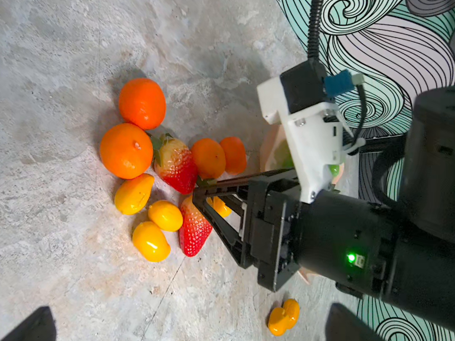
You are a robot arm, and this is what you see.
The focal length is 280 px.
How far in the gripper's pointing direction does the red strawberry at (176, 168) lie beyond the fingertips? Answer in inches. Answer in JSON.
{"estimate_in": 6.5}
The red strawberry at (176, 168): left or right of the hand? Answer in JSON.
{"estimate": "left"}
